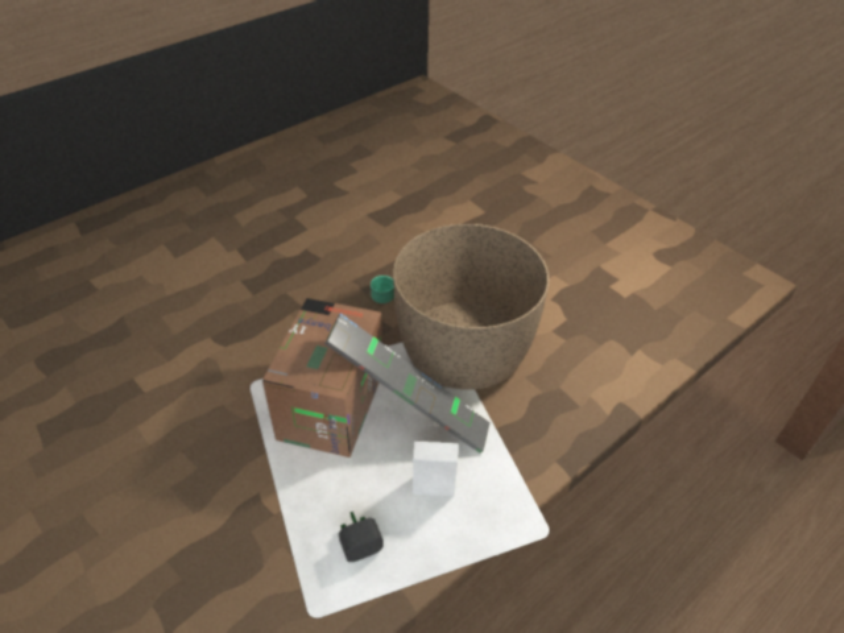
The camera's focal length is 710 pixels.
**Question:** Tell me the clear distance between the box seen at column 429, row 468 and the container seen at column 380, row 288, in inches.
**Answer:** 11.4

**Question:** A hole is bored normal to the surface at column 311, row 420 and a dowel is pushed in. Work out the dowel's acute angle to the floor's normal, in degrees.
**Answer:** 90

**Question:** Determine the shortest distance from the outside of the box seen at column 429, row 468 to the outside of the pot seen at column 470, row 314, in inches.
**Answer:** 4.6

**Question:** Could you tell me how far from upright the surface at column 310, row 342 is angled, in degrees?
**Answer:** 90

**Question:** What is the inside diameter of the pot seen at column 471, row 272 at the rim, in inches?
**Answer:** 7.4

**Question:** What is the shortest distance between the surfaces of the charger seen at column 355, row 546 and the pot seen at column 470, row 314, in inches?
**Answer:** 8.0

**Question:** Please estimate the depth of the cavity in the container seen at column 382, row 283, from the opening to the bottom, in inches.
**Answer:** 0.8

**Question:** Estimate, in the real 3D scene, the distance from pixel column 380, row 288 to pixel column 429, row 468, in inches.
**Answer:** 13.7

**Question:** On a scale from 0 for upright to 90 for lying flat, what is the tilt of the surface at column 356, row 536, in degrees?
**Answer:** 89

